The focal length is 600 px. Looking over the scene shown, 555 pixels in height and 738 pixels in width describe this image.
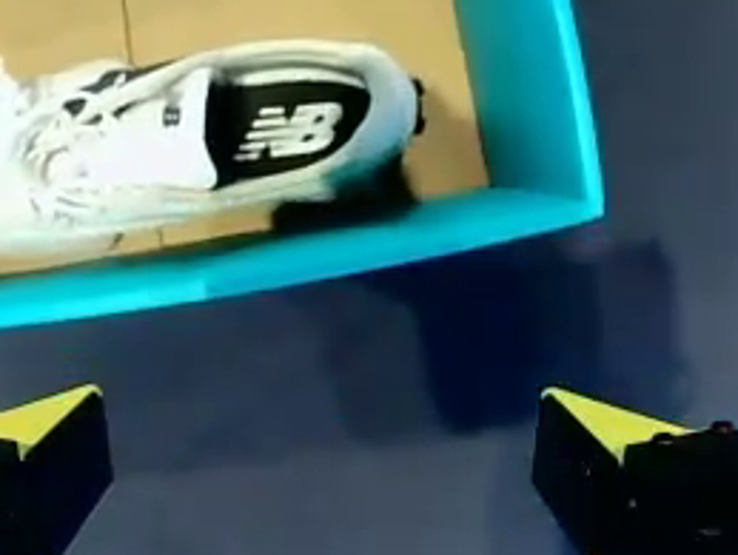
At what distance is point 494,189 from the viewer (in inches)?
14.22

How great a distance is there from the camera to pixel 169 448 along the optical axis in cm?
38.7

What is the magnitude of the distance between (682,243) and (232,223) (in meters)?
0.322

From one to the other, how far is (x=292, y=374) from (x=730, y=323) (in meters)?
0.345

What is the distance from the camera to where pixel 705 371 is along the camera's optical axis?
42.8 centimetres

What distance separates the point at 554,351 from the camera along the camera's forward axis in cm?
40.6

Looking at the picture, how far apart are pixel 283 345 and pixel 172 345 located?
0.238 feet

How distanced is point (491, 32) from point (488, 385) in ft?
0.757

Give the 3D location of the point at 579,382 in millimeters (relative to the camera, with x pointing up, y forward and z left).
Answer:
(-80, 413, -152)

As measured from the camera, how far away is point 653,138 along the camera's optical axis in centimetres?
38.8

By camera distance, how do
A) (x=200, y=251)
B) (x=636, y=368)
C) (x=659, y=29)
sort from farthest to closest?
(x=636, y=368) > (x=659, y=29) > (x=200, y=251)

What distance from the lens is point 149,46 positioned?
0.336m

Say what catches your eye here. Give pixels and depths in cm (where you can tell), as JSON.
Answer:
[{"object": "laces", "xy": [35, 163]}, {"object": "heel collar", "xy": [329, 118], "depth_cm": 30.9}, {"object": "teal cardboard shoebox", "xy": [203, 288], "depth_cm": 22.9}, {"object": "white lace-up sneaker", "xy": [175, 152]}]

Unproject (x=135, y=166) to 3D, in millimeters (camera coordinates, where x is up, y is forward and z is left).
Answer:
(48, 249, 104)

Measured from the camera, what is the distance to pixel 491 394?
40.6 cm

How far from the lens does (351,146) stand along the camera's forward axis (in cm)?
25.7

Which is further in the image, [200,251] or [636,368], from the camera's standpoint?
[636,368]

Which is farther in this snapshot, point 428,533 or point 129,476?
point 428,533
